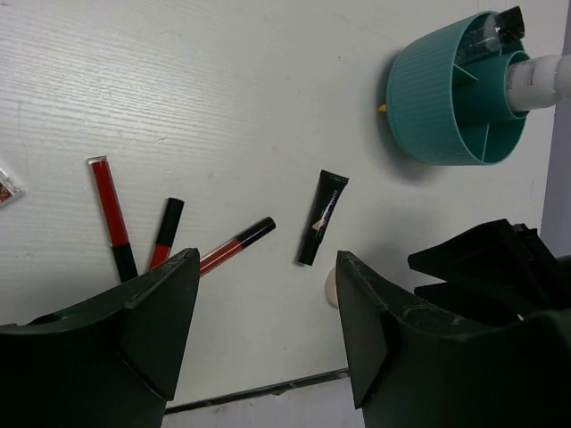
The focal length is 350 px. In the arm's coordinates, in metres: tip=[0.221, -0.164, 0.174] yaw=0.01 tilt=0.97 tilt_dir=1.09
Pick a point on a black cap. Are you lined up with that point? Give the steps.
Black cap: pixel (512, 28)
Spot straight below the gripper: (164, 228)
Error right in the picture ≈ 0.289 m
Error up in the picture ≈ 0.181 m
Picture right, in the arm's axes = (cos(yaw), sin(yaw)) = (cos(0.01), sin(0.01)) = (1.000, 0.010)
Picture up, in the arm's axes = (-sin(yaw), cos(yaw)) = (-0.010, 1.000)
Move = error right × picture right + error up × picture up = 0.289 × (1.000, 0.010) + 0.181 × (-0.010, 1.000) = (0.287, 0.184) m
Goal = tip + move = (0.221, -0.164) + (0.287, 0.184) = (0.508, 0.020) m
Distance to move = √(0.287² + 0.184²) = 0.341 m
Lined up (within 0.02 m)? 0.341 ≥ 0.02, so no
